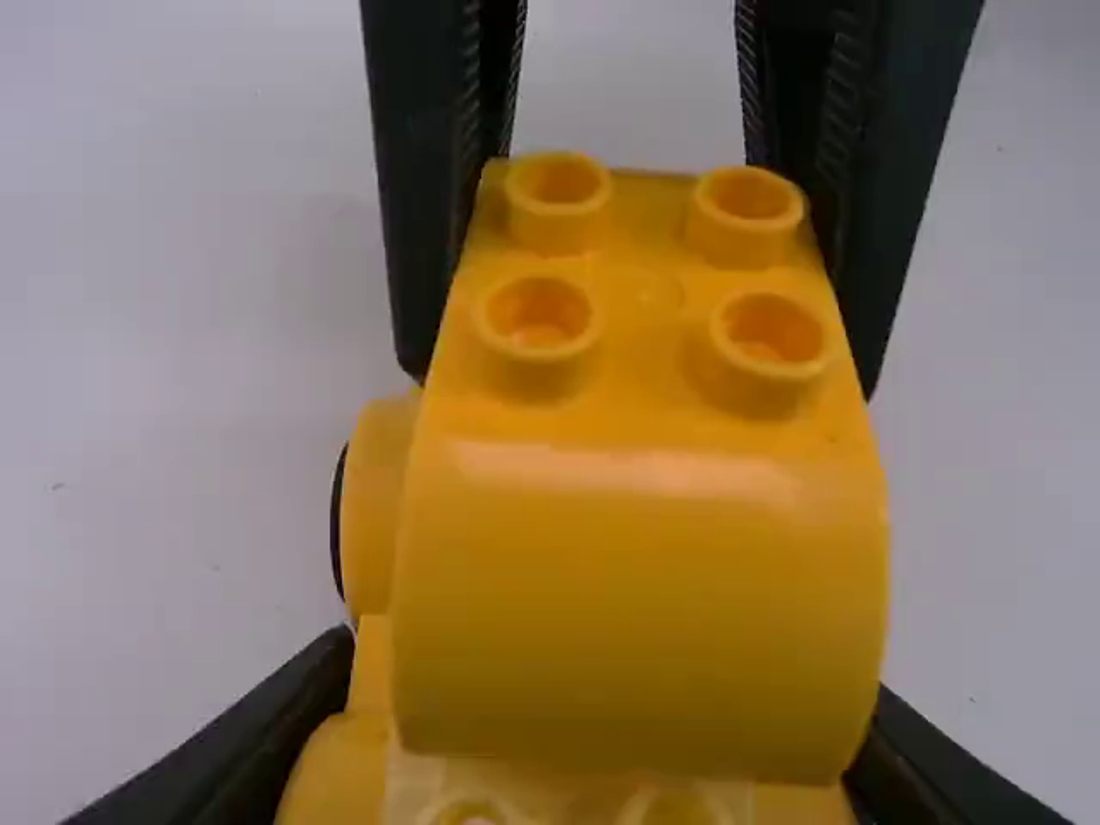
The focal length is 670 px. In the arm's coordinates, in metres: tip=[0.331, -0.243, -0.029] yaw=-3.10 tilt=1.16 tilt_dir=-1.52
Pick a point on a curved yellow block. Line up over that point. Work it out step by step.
Curved yellow block: pixel (635, 602)
Spot straight below the gripper: (568, 662)
Offset right in the image ≈ 0.006 m
Offset up in the image ≈ -0.014 m (measured in the arm's xy plane; from this camera angle, the point appears above the landing spot)
Image right, in the arm's axes = (cos(yaw), sin(yaw)) = (cos(-3.10), sin(-3.10)) = (-0.999, -0.042)
Image up, in the arm's axes = (-sin(yaw), cos(yaw)) = (0.042, -0.999)
Move = offset right * image right + offset up * image up = 0.006 * (-0.999, -0.042) + (-0.014) * (0.042, -0.999) = (-0.007, 0.014) m
New position = tip + move = (0.331, -0.243) + (-0.007, 0.014) = (0.324, -0.229) m
Length of the move = sqrt((-0.007)^2 + 0.014^2) = 0.016 m
Lined up before moving (within 0.02 m)? 0.016 < 0.02, so yes
